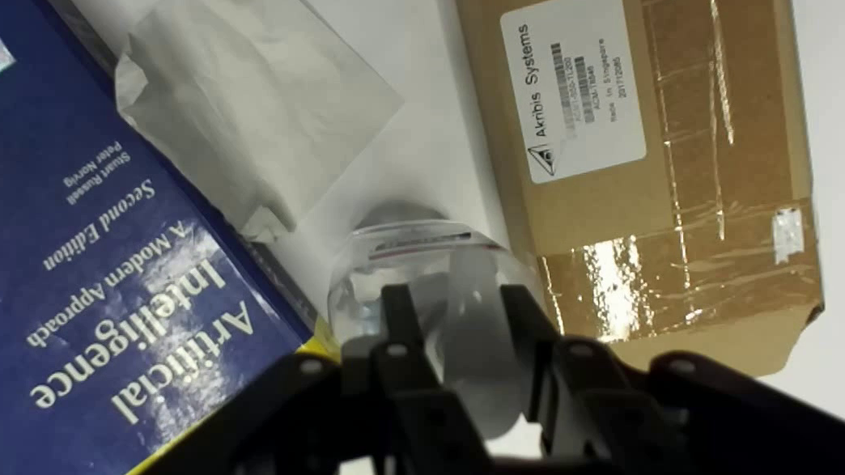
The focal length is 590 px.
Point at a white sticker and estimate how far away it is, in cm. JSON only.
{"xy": [568, 48], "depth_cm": 26.1}
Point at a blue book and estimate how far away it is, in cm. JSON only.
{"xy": [57, 311], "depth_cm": 27.9}
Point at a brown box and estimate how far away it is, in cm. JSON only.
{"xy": [668, 236], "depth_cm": 28.0}
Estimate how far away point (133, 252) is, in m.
0.275
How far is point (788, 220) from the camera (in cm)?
27.8
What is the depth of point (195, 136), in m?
0.294
